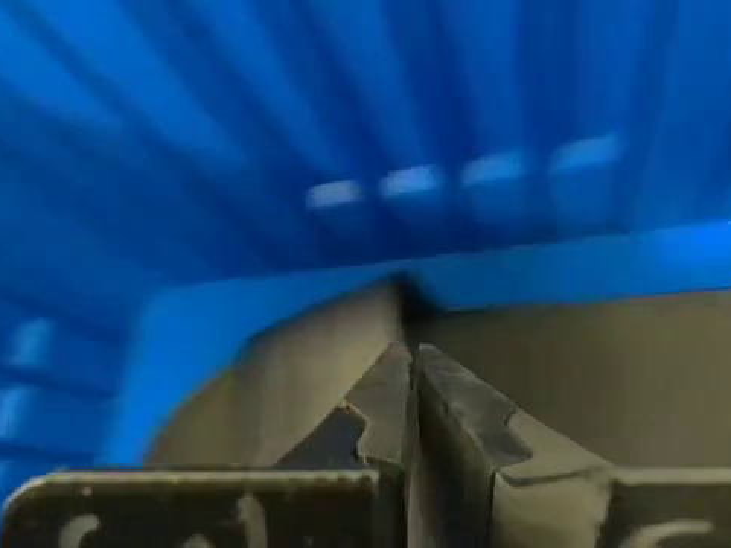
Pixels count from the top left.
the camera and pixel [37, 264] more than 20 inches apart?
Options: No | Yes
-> No
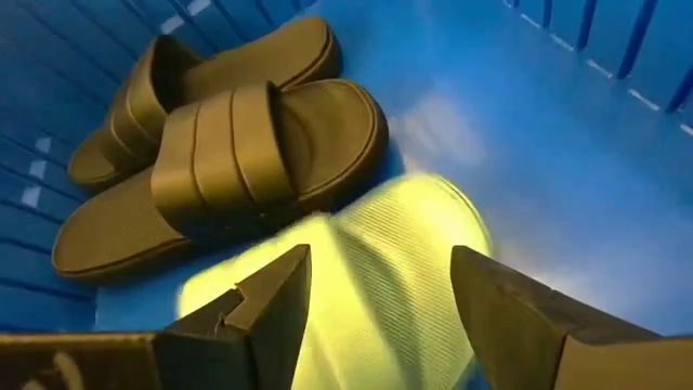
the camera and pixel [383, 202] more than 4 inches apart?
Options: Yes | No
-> Yes
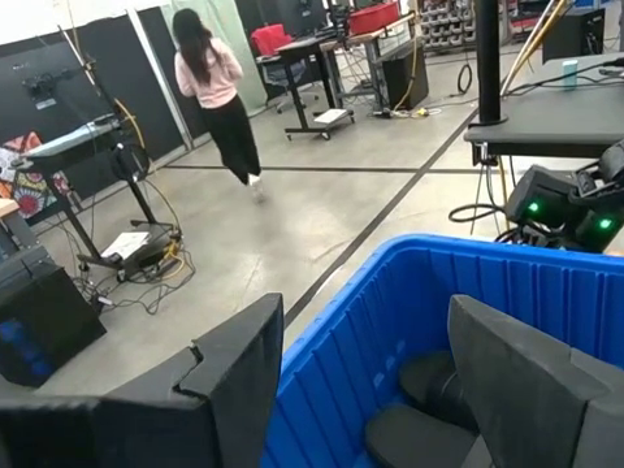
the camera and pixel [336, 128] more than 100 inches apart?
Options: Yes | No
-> Yes
